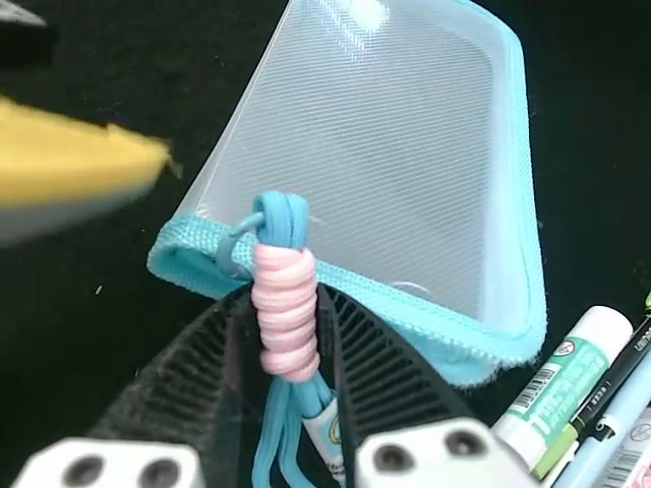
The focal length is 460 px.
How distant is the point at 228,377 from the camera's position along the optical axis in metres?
0.083

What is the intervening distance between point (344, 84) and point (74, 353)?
0.155 metres

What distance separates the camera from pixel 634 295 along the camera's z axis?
0.753 feet

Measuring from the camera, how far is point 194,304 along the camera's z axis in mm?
193

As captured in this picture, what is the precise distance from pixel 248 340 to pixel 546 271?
0.587 feet

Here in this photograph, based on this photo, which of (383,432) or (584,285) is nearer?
(383,432)

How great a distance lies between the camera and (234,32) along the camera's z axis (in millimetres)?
247

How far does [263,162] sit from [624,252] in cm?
19.0

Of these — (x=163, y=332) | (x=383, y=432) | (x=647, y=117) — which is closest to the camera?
(x=383, y=432)

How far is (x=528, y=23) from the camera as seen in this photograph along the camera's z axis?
285 millimetres

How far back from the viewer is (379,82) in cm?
20.5

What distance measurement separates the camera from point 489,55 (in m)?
0.273

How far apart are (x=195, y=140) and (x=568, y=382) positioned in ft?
0.651

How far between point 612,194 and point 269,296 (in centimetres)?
22.7

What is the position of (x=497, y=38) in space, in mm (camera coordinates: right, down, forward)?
(105, -119, 274)

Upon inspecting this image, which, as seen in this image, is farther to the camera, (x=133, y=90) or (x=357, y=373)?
(x=133, y=90)

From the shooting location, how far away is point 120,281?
0.192 metres

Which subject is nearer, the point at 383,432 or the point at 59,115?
the point at 383,432

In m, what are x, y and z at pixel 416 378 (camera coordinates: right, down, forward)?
(0.017, 0.024, 0.080)

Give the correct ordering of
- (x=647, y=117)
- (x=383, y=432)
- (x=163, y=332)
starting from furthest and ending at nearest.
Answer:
1. (x=647, y=117)
2. (x=163, y=332)
3. (x=383, y=432)

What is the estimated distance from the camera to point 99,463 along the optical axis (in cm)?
6.3

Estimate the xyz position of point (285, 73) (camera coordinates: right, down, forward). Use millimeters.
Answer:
(-17, -80, 223)

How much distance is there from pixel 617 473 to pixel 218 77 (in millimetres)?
256
